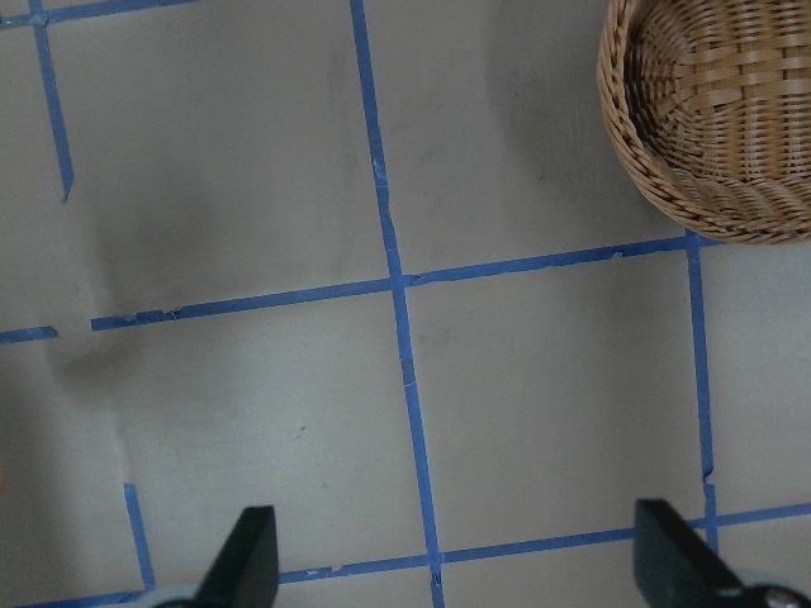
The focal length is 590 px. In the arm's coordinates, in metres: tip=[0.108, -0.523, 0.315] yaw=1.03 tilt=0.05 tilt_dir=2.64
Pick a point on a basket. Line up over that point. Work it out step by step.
Basket: pixel (705, 81)
Going straight down, the gripper lands at: (425, 350)
Gap right in the image ≈ 0.210 m
Gap up in the image ≈ 0.198 m
Image right, in the arm's axes = (cos(yaw), sin(yaw)) = (cos(1.03), sin(1.03)) = (0.515, 0.857)
Image up, in the arm's axes = (-sin(yaw), cos(yaw)) = (-0.857, 0.515)
Move = gap right × image right + gap up × image up = 0.210 × (0.515, 0.857) + 0.198 × (-0.857, 0.515) = (-0.062, 0.282) m
Goal = tip + move = (0.108, -0.523) + (-0.062, 0.282) = (0.046, -0.241) m
Length of the move = √((-0.062)² + 0.282²) = 0.289 m
Already lined up (within 0.02 m)? 0.289 ≥ 0.02, so no
